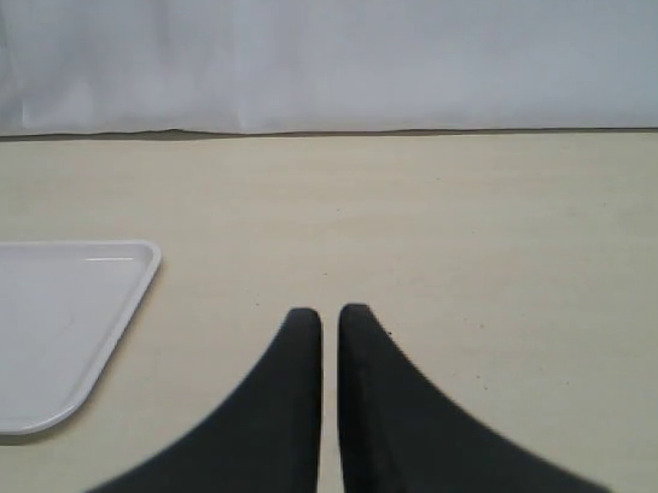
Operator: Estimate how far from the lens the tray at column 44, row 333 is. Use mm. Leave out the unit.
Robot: 418
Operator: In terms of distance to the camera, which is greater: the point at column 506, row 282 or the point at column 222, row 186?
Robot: point at column 222, row 186
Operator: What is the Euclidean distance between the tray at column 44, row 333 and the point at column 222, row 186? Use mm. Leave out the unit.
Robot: 223
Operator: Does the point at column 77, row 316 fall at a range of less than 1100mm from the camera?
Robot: yes
